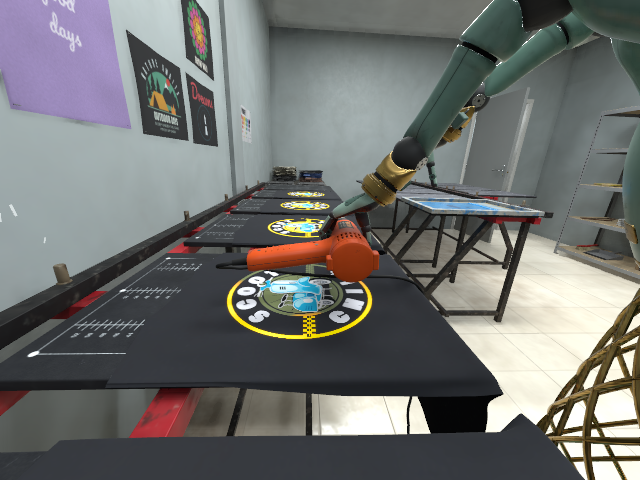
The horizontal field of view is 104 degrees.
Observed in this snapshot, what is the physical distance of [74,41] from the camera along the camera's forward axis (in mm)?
577

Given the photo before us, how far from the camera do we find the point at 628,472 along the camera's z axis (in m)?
0.928

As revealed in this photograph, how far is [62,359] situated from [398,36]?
4525 millimetres

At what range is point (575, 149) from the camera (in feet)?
11.761

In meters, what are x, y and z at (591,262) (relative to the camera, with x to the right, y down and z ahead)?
(3.292, 0.273, 3.017)

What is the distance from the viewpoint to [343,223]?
500 mm

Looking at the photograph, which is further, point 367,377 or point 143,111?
point 143,111

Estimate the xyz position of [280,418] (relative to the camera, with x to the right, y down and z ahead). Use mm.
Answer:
(-171, 772, 1076)

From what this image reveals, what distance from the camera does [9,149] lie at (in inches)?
17.96

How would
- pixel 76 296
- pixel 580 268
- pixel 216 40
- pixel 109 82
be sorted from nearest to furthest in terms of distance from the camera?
1. pixel 76 296
2. pixel 109 82
3. pixel 216 40
4. pixel 580 268

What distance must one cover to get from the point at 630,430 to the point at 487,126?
3.683 metres

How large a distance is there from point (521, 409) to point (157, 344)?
1.549 metres

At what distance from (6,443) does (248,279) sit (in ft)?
1.690

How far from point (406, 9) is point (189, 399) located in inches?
157.20

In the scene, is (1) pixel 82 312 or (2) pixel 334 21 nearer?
(1) pixel 82 312

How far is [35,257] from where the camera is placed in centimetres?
50.3

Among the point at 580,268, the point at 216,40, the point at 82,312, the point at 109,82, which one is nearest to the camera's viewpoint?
the point at 82,312

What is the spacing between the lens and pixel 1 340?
0.373 metres

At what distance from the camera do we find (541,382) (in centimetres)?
130.4

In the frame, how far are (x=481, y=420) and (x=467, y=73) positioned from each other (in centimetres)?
47.0

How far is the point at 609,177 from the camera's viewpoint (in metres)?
3.176

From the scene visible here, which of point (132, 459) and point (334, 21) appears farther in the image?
point (334, 21)

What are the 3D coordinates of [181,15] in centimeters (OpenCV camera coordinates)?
(-58.9, -95.6, 105.9)
